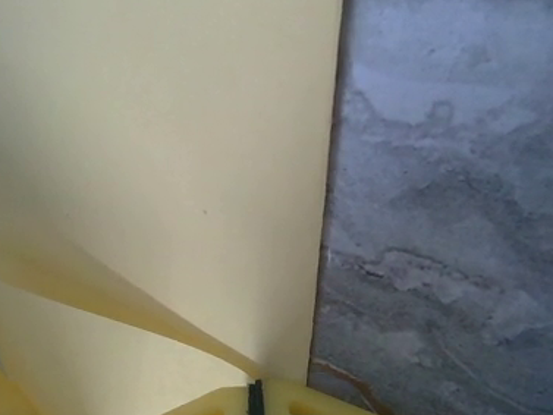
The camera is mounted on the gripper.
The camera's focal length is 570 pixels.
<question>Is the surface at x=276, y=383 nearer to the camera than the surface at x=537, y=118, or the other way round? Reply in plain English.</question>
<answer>Between the surface at x=537, y=118 and the surface at x=276, y=383, the one that comes first in depth is the surface at x=537, y=118.</answer>
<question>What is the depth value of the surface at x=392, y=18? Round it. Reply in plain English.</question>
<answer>The estimated depth of the surface at x=392, y=18 from the camera is 7 cm.</answer>
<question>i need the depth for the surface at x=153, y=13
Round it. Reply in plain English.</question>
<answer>From where the picture was taken, the surface at x=153, y=13 is about 8 cm away.</answer>
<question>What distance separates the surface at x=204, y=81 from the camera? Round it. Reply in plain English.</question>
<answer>The surface at x=204, y=81 appears at a camera distance of 8 cm.</answer>
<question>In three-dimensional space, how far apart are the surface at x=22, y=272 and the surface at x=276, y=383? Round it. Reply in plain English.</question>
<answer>A straight line from the surface at x=22, y=272 to the surface at x=276, y=383 would be 6 cm long.</answer>
